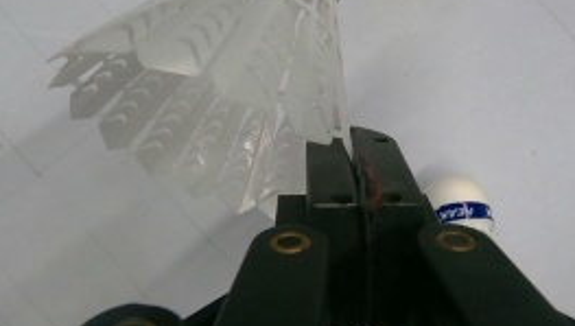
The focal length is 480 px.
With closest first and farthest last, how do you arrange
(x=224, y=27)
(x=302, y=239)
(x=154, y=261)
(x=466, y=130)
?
(x=302, y=239) < (x=224, y=27) < (x=154, y=261) < (x=466, y=130)

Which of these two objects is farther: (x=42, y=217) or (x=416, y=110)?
(x=416, y=110)

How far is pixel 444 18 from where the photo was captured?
0.21m

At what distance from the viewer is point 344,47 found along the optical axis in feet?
0.66

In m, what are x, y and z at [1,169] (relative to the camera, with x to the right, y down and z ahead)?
(-0.103, 0.003, 0.179)

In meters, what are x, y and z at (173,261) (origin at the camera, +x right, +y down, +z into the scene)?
(-0.041, 0.036, 0.175)

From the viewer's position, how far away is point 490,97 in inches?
7.93

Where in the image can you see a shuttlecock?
(230, 90)

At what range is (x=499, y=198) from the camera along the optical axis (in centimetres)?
19.1

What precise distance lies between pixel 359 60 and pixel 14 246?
148 mm

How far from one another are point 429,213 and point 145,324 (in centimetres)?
5.3

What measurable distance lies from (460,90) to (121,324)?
0.18m

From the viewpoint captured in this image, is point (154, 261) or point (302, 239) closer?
point (302, 239)

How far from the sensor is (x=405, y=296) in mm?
86

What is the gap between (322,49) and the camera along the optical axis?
12.6 centimetres

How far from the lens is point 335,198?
90 millimetres

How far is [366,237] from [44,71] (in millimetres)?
155

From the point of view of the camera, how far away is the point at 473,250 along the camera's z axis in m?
0.07
